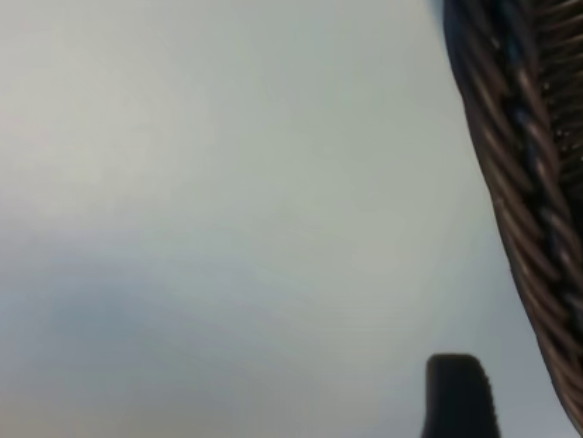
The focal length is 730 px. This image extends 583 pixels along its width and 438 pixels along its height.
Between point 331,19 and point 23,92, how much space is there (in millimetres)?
87

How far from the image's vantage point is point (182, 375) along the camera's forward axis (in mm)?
245

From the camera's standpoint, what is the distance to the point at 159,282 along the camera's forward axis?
0.749ft

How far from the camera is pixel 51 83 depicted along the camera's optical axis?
199 millimetres

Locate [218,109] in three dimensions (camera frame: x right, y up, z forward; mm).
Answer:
(-21, 32, 210)

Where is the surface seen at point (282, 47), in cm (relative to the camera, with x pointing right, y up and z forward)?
(-0.3, 4.9, 20.7)

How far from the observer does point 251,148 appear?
0.710ft

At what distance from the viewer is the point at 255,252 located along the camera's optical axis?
0.230 meters

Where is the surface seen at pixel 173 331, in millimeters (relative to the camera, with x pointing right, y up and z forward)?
(-37, -35, 237)

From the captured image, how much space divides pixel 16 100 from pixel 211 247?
70 mm

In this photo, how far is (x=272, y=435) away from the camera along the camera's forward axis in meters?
0.262

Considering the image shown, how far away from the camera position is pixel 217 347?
24.2cm

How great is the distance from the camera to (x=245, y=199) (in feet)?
0.729

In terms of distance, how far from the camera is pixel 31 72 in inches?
7.77
